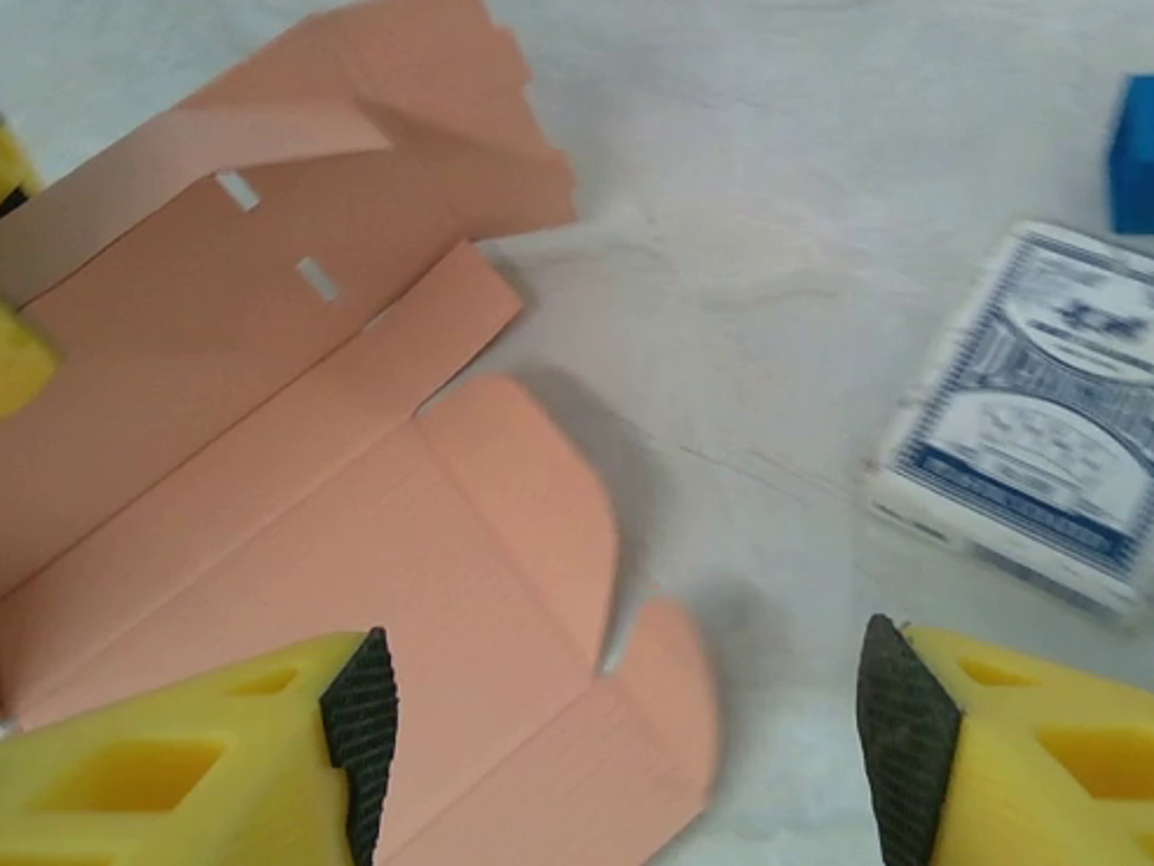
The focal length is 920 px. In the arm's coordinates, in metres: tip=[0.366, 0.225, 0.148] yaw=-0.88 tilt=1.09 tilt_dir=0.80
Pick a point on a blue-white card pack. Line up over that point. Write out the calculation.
Blue-white card pack: pixel (1061, 427)
Where the gripper would land: (754, 839)
Error right in the picture: about 0.081 m
Error up in the picture: about 0.081 m
Picture right, in the arm's axes = (cos(yaw), sin(yaw)) = (cos(-0.88), sin(-0.88)) = (0.637, -0.771)
Picture up, in the arm's axes = (-sin(yaw), cos(yaw)) = (0.771, 0.637)
Move = error right * picture right + error up * picture up = 0.081 * (0.637, -0.771) + 0.081 * (0.771, 0.637) = (0.114, -0.011) m
Goal = tip + move = (0.366, 0.225) + (0.114, -0.011) = (0.480, 0.214) m
Distance to move = sqrt(0.114^2 + (-0.011)^2) = 0.115 m
Lined up to begin with (within 0.02 m)? 0.115 >= 0.02, so no
